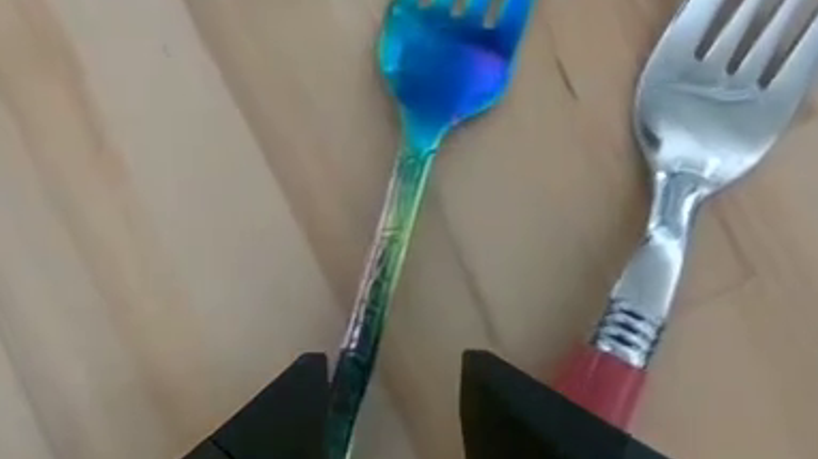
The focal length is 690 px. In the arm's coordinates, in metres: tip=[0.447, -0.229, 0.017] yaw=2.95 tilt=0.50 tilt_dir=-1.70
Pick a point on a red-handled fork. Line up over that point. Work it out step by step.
Red-handled fork: pixel (727, 62)
Where the gripper would land: (399, 374)
Offset right in the image ≈ 0.057 m
Offset up in the image ≈ 0.054 m
Image right, in the arm's axes = (cos(yaw), sin(yaw)) = (cos(2.95), sin(2.95)) = (-0.982, 0.190)
Image up, in the arm's axes = (-sin(yaw), cos(yaw)) = (-0.190, -0.982)
Move = offset right * image right + offset up * image up = 0.057 * (-0.982, 0.190) + 0.054 * (-0.190, -0.982) = (-0.066, -0.042) m
New position = tip + move = (0.447, -0.229) + (-0.066, -0.042) = (0.381, -0.271) m
Distance to move = sqrt((-0.066)^2 + (-0.042)^2) = 0.078 m
Already lined up (within 0.02 m)? 0.078 >= 0.02, so no
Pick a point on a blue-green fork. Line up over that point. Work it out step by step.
Blue-green fork: pixel (438, 52)
Where the gripper would land: (399, 374)
Offset right in the image ≈ 0.007 m
Offset up in the image ≈ 0.055 m
Image right, in the arm's axes = (cos(yaw), sin(yaw)) = (cos(2.95), sin(2.95)) = (-0.982, 0.190)
Image up, in the arm's axes = (-sin(yaw), cos(yaw)) = (-0.190, -0.982)
Move = offset right * image right + offset up * image up = 0.007 * (-0.982, 0.190) + 0.055 * (-0.190, -0.982) = (-0.017, -0.053) m
New position = tip + move = (0.447, -0.229) + (-0.017, -0.053) = (0.430, -0.282) m
Distance to move = sqrt((-0.017)^2 + (-0.053)^2) = 0.056 m
Already lined up (within 0.02 m)? 0.056 >= 0.02, so no
